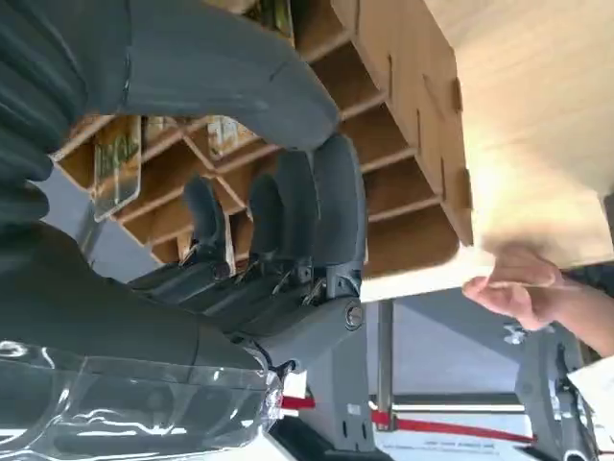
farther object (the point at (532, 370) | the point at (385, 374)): the point at (532, 370)
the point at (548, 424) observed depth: 2832 mm
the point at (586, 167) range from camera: 330 mm
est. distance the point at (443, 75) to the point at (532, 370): 3517 mm
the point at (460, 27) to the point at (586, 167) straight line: 188 mm
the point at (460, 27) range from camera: 229 mm
